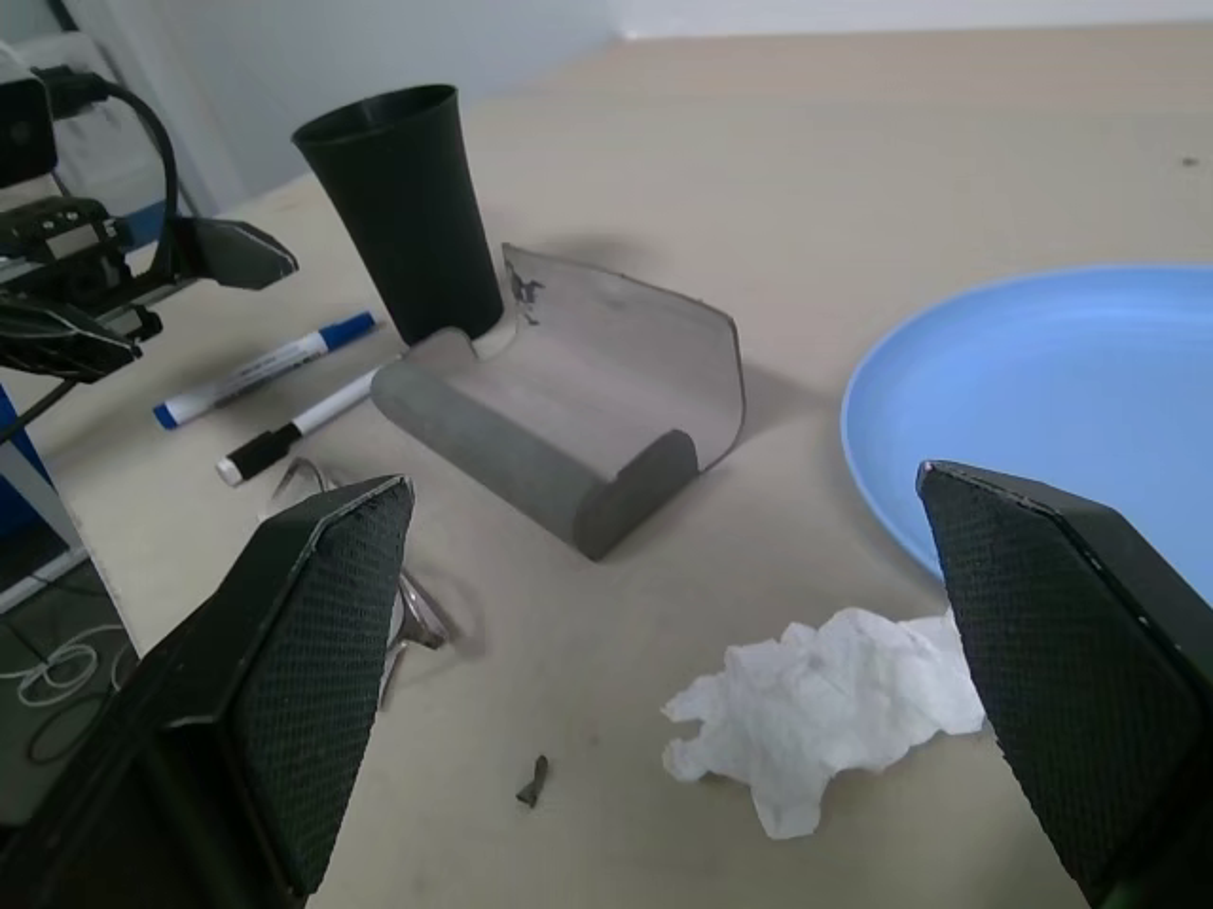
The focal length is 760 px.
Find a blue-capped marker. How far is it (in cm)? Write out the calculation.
Location: (266, 372)
Edges: (157, 420), (375, 317)
Span in pixels = √((375 - 157)² + (420 - 317)²) = 241 px
Physical span ≈ 13.2 cm
Distance = focal length × physical span / span in pixels = 760 × 13.2 / 241 = 41.6 cm
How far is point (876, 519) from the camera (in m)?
0.24
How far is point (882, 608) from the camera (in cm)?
21.1
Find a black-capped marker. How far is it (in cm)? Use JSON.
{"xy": [302, 428], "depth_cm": 36.7}
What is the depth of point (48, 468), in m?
0.42
